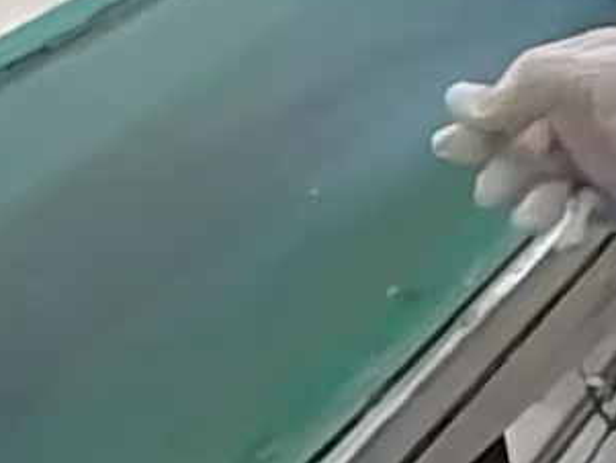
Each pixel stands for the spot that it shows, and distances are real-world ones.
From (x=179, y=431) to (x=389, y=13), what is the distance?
0.45m

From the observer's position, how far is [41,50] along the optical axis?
3.170ft

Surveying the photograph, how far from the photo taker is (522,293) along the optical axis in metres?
0.64

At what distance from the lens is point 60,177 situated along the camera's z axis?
0.81 m

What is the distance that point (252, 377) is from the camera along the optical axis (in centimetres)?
60.7

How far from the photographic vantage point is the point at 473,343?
61.0cm

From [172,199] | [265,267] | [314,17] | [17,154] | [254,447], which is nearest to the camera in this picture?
[254,447]

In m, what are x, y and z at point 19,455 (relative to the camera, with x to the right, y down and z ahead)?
(-0.117, 0.091, 0.593)

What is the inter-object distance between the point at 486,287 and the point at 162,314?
152 millimetres

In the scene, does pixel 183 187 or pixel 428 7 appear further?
pixel 428 7

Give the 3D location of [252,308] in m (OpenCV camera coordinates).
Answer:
(-0.025, 0.035, 0.662)

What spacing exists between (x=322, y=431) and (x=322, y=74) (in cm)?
34.6

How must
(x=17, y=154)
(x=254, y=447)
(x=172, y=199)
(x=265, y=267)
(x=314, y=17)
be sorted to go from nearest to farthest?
(x=254, y=447) < (x=265, y=267) < (x=172, y=199) < (x=17, y=154) < (x=314, y=17)

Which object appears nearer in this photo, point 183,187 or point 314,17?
point 183,187

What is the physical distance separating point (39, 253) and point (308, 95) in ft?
0.64

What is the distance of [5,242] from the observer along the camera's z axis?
0.76 meters

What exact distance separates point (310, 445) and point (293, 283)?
12.8 cm

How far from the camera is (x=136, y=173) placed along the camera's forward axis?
0.80 metres

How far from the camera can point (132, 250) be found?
0.71m

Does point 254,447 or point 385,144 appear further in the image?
point 385,144

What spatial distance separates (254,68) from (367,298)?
0.29 metres

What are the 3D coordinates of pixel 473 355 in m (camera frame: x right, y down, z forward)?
(0.072, 0.054, 0.614)

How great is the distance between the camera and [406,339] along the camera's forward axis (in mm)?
604
